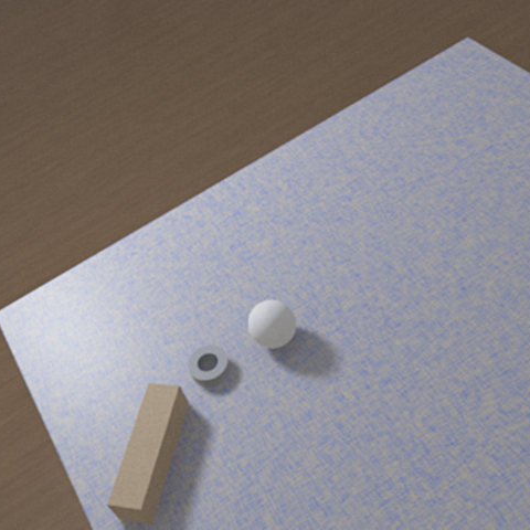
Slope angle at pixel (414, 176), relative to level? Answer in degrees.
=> 0
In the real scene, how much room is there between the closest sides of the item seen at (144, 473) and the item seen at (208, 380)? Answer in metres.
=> 0.031
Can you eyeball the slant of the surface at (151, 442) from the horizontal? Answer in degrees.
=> 0
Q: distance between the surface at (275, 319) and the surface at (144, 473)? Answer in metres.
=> 0.277
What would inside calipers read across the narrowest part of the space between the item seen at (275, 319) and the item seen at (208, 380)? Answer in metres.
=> 0.045
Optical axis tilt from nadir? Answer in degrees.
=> 42
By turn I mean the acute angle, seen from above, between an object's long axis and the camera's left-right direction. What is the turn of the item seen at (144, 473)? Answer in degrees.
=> 78
